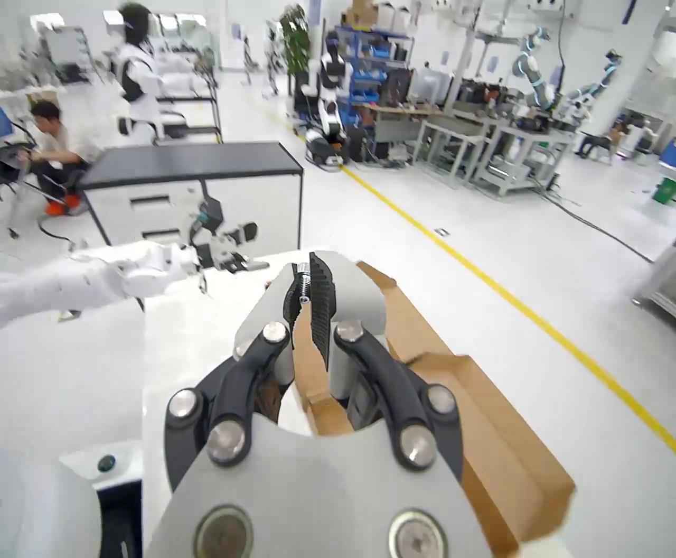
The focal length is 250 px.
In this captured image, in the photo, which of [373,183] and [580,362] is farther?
[373,183]

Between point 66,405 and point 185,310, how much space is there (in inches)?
40.82

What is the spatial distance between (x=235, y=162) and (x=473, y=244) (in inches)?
90.03

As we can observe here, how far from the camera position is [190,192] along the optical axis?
2.962ft

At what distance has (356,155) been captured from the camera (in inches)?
155.02

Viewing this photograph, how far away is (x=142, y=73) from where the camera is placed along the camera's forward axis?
61.24 inches

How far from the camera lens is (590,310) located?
183.2 cm

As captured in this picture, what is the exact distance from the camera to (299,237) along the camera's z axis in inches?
47.13

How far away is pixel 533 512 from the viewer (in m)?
0.41

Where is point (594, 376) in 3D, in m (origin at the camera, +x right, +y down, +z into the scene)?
(1.622, 0.645, 1.392)

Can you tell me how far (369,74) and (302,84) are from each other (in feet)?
3.79

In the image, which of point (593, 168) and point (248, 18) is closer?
point (593, 168)

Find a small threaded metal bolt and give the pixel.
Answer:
(302, 282)

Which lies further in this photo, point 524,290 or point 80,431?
point 524,290

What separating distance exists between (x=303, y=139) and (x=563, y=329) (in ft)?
13.77

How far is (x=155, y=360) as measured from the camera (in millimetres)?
552

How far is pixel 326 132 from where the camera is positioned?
3.55 metres

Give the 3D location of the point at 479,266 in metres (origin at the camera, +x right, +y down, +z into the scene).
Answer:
(1.315, -0.023, 2.146)
